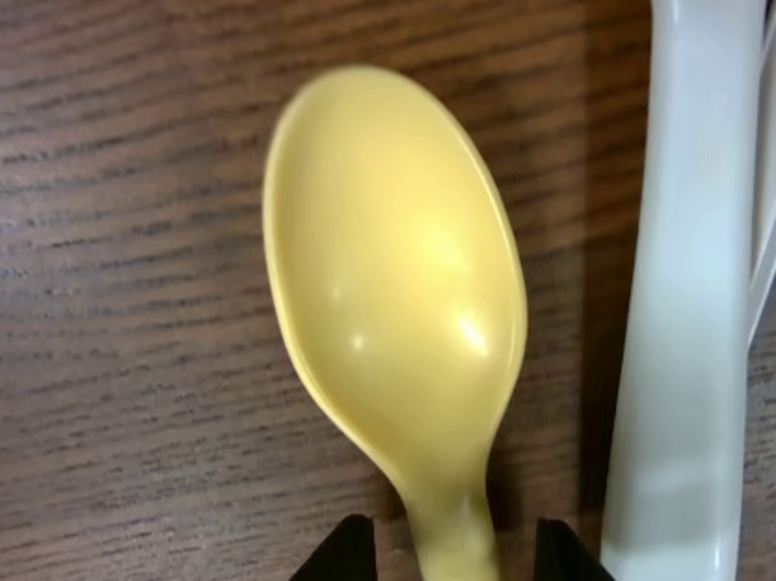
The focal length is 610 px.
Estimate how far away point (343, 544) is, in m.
0.080
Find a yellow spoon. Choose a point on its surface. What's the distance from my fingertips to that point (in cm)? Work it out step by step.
Where the fingertips would meet: at (452, 545), depth ≈ 9.5 cm
Yellow spoon: at (391, 252), depth ≈ 7.9 cm
Ahead = object depth − fingertip depth = 7.9 − 9.5 = -1.6 cm
Right of the fingertips ≈ -0.8 cm
Down from the fingertips ≈ -4.4 cm
Total distance = √(ahead² + right² + down²) = √((-1.6)² + (-0.8)² + (-4.4)²) = 4.7 cm
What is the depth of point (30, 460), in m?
0.096
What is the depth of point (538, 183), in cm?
8.4
